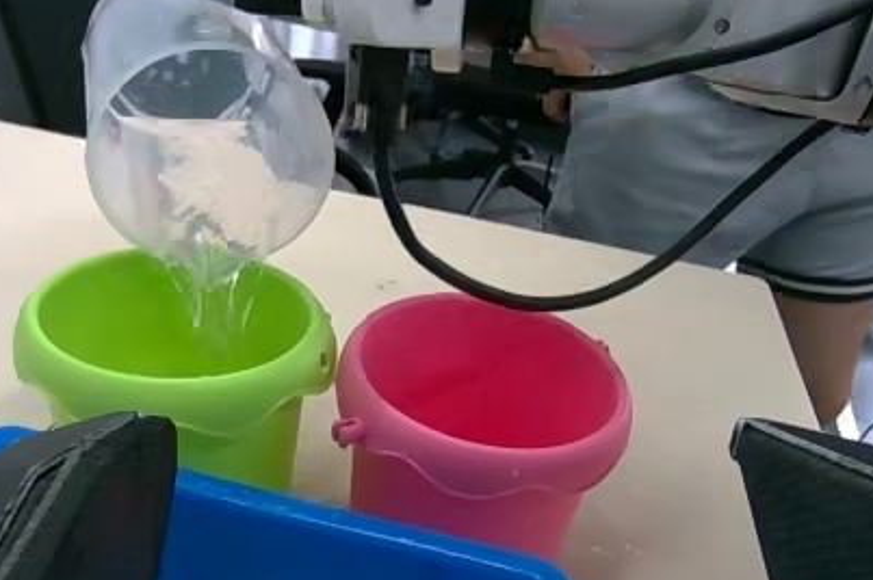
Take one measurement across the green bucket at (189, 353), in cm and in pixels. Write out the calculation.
True size ≈ 10.9 cm
Edges: (26, 299), (314, 395)
Size in the image = sqrt((314 - 26)^2 + (395 - 299)^2) = 304 px
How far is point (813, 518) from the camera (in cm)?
8.5
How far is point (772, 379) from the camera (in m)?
0.50
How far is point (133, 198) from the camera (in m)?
0.31
